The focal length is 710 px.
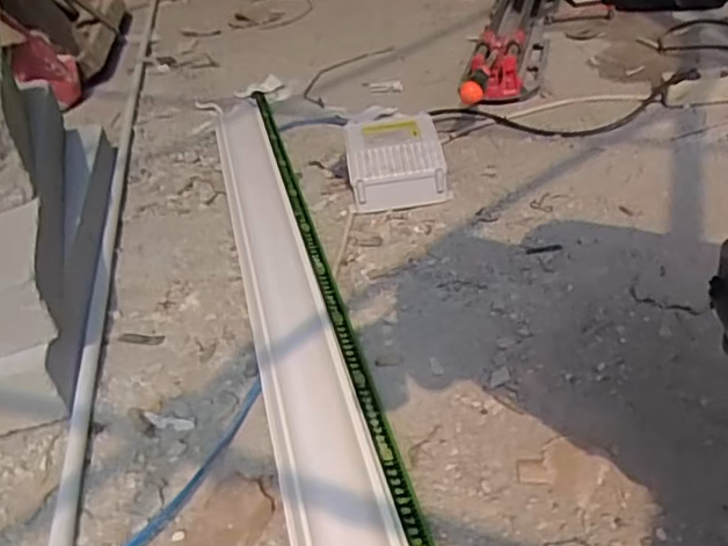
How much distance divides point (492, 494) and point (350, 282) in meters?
0.35

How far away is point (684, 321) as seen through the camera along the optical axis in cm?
73.9

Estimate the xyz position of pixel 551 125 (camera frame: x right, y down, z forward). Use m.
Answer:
(0.315, -0.247, 1.167)

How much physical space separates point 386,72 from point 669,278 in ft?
2.75

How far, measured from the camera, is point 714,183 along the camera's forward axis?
0.96 meters

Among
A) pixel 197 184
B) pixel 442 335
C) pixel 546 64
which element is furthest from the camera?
pixel 546 64

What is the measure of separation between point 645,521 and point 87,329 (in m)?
0.61

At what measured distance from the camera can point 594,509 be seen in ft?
1.90

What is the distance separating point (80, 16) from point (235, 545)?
4.824 ft

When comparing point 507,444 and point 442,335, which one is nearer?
point 507,444

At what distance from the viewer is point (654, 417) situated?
644mm

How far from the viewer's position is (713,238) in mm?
850

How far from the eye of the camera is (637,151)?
3.495 ft

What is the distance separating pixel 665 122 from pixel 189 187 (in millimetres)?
774

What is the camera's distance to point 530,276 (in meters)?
0.84

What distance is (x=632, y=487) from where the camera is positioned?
591mm

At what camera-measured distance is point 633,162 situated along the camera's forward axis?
1037 millimetres

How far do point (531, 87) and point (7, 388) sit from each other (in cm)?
96.4

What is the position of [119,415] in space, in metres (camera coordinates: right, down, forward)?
(-0.251, 0.147, 0.759)

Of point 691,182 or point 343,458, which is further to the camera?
point 691,182

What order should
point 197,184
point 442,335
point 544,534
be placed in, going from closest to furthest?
point 544,534
point 442,335
point 197,184

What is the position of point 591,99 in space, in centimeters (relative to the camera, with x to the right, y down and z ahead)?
(40.6, -31.0, 123.1)

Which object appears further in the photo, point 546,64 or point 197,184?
point 546,64
